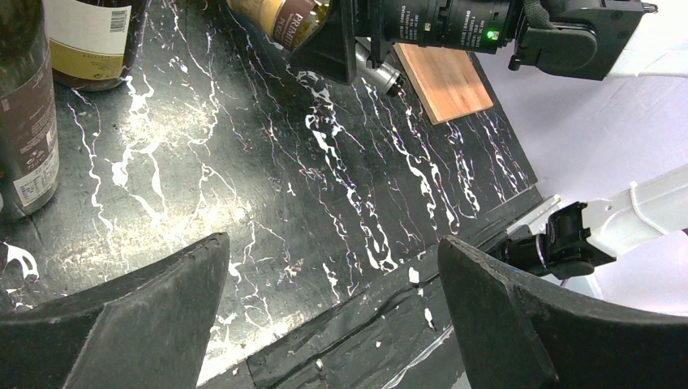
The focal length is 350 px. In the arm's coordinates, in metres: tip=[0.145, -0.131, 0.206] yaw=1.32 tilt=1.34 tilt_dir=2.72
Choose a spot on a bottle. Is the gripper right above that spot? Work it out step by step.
Bottle: at (29, 158)
Where the gripper would land: (199, 294)
Gap right in the picture ≈ -0.120 m
Gap up in the picture ≈ 0.047 m
Picture right, in the arm's axes = (cos(yaw), sin(yaw)) = (cos(1.32), sin(1.32)) = (0.248, 0.969)
Picture up, in the arm's axes = (-sin(yaw), cos(yaw)) = (-0.969, 0.248)
Move = gap right · picture right + gap up · picture up = -0.120 · (0.248, 0.969) + 0.047 · (-0.969, 0.248) = (-0.075, -0.105) m
Goal = tip + move = (0.145, -0.131) + (-0.075, -0.105) = (0.070, -0.236) m
Distance to move = √((-0.075)² + (-0.105)²) = 0.129 m
Lined up (within 0.02 m)? 0.129 ≥ 0.02, so no
